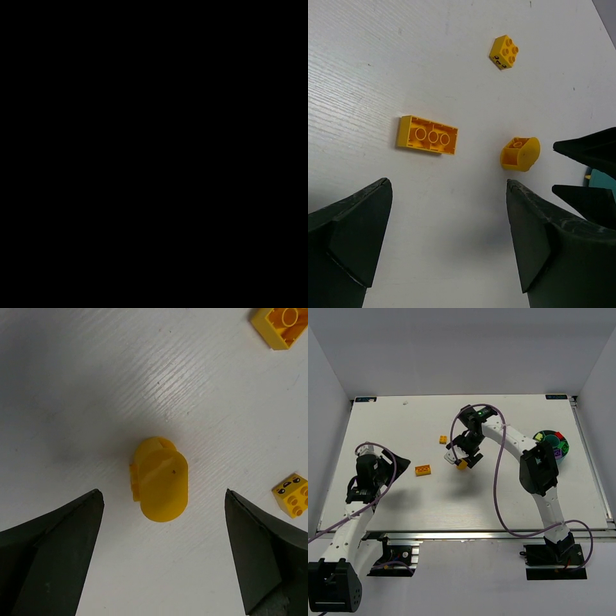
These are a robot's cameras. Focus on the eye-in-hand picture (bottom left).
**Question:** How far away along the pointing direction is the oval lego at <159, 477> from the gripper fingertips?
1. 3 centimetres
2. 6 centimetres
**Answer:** 1

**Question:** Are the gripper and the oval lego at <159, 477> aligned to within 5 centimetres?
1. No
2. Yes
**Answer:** 2

